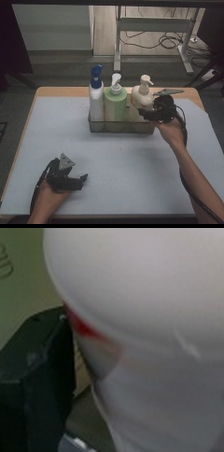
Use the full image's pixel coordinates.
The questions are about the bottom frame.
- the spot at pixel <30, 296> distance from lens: 6.1 inches
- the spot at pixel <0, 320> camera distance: 6.3 inches
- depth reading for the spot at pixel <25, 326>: 3.6 inches
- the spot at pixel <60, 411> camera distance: 3.5 inches
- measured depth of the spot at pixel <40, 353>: 3.2 inches
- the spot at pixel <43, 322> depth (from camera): 3.7 inches
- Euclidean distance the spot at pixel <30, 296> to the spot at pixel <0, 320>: 0.6 inches
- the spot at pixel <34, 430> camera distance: 3.0 inches
